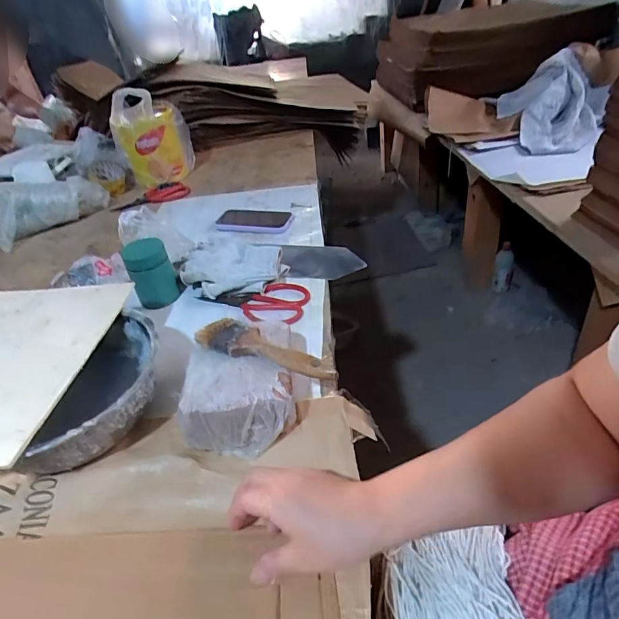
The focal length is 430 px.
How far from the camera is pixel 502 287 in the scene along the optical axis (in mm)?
1602

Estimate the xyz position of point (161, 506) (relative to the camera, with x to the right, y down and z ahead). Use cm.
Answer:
(-13.9, 18.4, 40.4)

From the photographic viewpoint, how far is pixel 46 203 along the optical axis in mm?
952

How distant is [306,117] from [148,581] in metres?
1.449

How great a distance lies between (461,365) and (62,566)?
134.6 centimetres

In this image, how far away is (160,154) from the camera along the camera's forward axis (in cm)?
113.0

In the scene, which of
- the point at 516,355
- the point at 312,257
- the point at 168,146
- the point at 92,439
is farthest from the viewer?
the point at 516,355

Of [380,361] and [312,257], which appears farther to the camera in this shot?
[380,361]

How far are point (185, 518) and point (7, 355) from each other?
0.280 metres

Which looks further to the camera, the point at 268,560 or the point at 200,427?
the point at 200,427

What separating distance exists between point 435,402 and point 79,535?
1187 millimetres

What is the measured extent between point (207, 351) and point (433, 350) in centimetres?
119.5

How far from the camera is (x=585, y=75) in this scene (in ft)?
4.585

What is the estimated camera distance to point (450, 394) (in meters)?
1.400

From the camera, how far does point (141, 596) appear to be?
31.5 cm

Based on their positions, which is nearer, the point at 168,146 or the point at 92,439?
the point at 92,439

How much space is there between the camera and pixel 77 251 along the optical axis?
2.922 ft

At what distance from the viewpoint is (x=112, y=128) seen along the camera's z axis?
113.3cm

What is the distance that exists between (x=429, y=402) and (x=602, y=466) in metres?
1.127

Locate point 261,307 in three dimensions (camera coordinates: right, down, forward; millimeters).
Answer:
(-71, -4, 647)

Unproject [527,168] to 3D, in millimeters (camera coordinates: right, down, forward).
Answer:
(653, -421, 1290)

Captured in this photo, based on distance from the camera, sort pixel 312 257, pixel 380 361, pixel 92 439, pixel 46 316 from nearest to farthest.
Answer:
pixel 92 439 → pixel 46 316 → pixel 312 257 → pixel 380 361

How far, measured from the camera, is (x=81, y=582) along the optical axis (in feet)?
1.020
